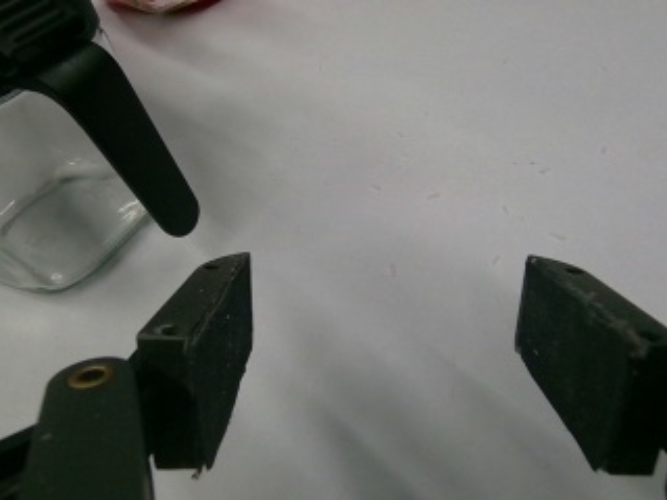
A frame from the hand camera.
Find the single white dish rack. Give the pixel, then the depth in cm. This photo doesn't show any single white dish rack.
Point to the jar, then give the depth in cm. column 34, row 209, 19.7 cm
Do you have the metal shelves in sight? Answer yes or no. No
